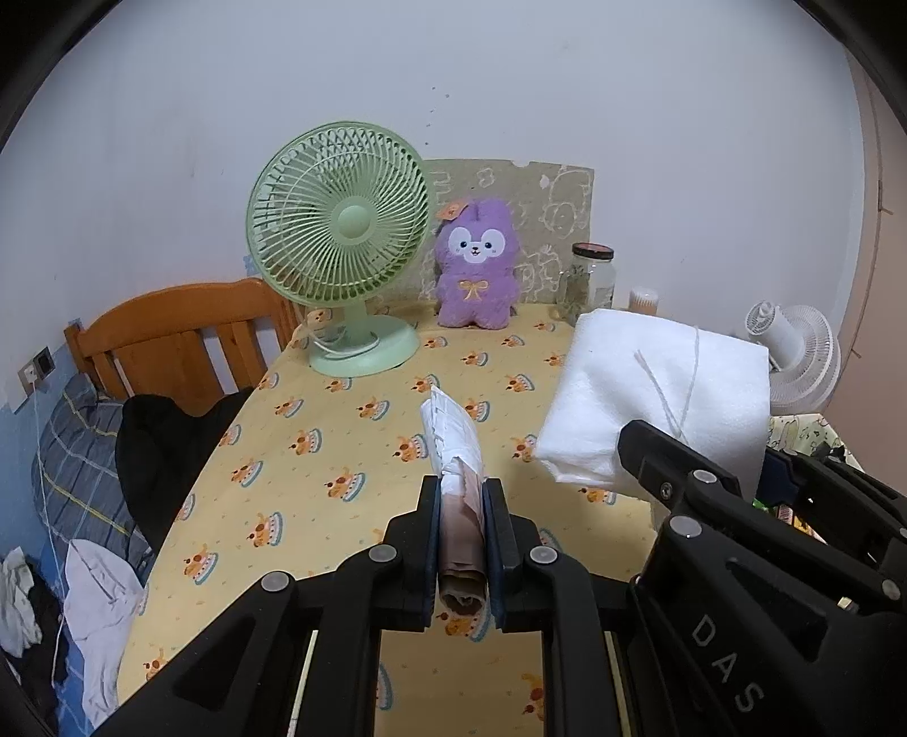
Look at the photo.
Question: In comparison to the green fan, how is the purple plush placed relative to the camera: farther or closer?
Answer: farther

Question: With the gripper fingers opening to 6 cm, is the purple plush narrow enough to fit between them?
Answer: no

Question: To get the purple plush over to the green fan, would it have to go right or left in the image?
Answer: left

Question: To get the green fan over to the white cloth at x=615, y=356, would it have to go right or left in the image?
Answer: right

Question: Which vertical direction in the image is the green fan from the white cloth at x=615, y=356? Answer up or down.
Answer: up

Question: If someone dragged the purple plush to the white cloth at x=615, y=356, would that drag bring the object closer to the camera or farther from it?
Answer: closer

